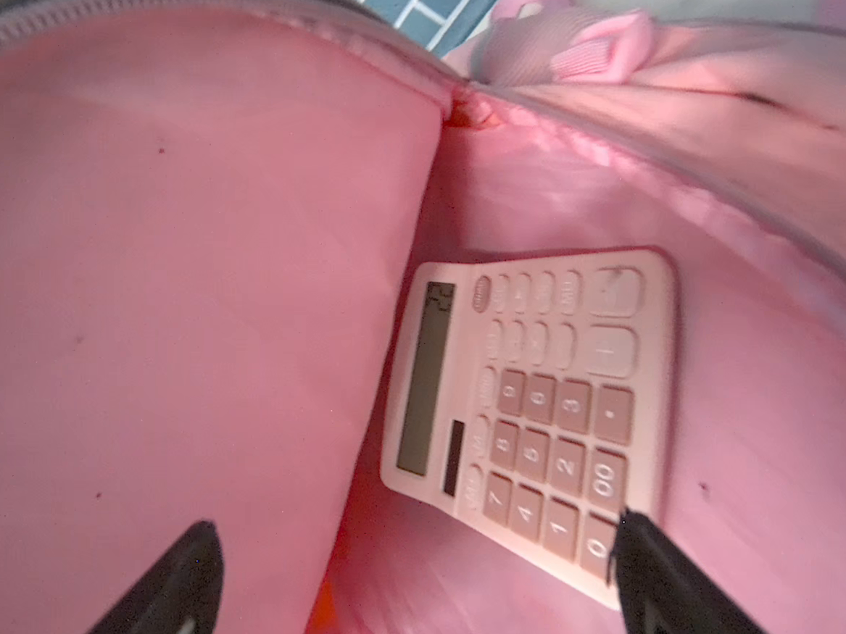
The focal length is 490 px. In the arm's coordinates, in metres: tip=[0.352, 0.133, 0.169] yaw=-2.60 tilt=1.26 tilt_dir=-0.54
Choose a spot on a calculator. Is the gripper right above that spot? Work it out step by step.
Calculator: pixel (531, 372)
Going straight down, the gripper lands at: (682, 550)
Error right in the image ≈ -0.045 m
Error up in the image ≈ 0.061 m
Image right, in the arm's axes = (cos(yaw), sin(yaw)) = (cos(-2.60), sin(-2.60)) = (-0.857, -0.516)
Image up, in the arm's axes = (-sin(yaw), cos(yaw)) = (0.516, -0.857)
Move = error right × image right + error up × image up = -0.045 × (-0.857, -0.516) + 0.061 × (0.516, -0.857) = (0.070, -0.029) m
Target = tip + move = (0.352, 0.133) + (0.070, -0.029) = (0.422, 0.104) m
Length of the move = √(0.070² + (-0.029)²) = 0.076 m
Lined up (within 0.02 m)? 0.076 ≥ 0.02, so no
